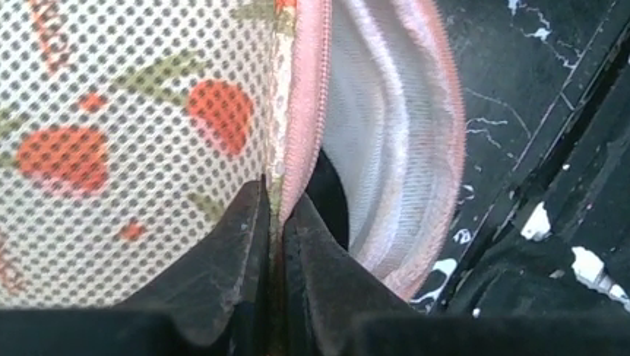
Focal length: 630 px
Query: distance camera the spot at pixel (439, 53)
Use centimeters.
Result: 15.5 cm
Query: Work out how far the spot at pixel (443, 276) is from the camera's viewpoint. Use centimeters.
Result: 26.3 cm
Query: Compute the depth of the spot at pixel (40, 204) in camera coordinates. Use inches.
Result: 6.4 in
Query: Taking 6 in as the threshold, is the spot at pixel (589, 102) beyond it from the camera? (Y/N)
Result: Y
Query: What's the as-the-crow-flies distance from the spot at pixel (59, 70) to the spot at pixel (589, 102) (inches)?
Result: 8.3 in
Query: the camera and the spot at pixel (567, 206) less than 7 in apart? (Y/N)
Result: N
